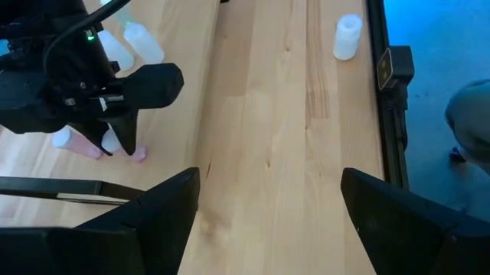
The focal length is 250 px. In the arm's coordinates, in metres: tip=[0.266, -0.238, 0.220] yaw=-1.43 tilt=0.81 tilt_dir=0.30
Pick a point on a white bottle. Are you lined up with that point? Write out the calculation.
White bottle: pixel (346, 35)
Where the gripper would land if lowered vertically: (284, 231)
Error right in the image ≈ 0.101 m
Error up in the image ≈ 0.243 m
Image right, in the arm's axes = (cos(yaw), sin(yaw)) = (cos(-1.43), sin(-1.43)) = (0.140, -0.990)
Image up, in the arm's axes = (-sin(yaw), cos(yaw)) = (0.990, 0.140)
Move = error right × image right + error up × image up = 0.101 × (0.140, -0.990) + 0.243 × (0.990, 0.140) = (0.255, -0.066) m
Goal = tip + move = (0.266, -0.238) + (0.255, -0.066) = (0.521, -0.304) m
Distance to move = √(0.255² + (-0.066)²) = 0.263 m
Lined up (within 0.02 m)? 0.263 ≥ 0.02, so no
